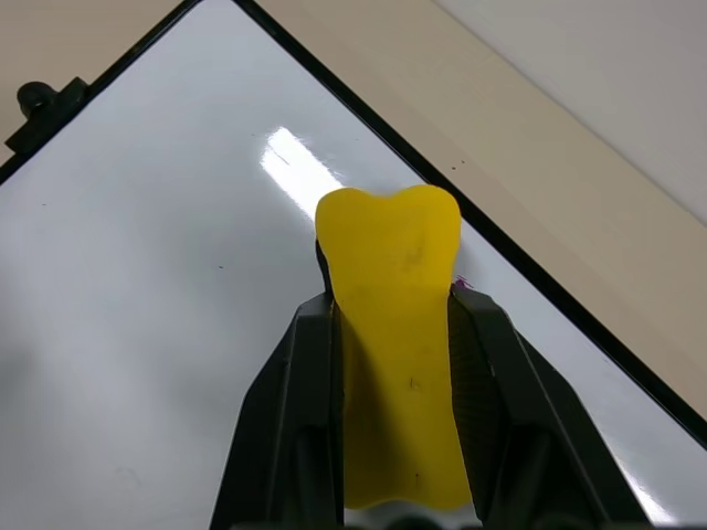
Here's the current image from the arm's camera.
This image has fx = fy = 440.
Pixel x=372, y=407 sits 4 inches from the camera.
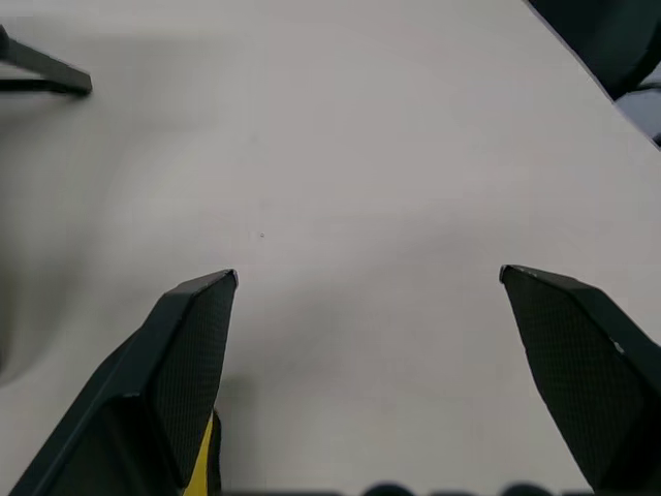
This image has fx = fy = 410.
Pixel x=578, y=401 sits 3 inches from the camera.
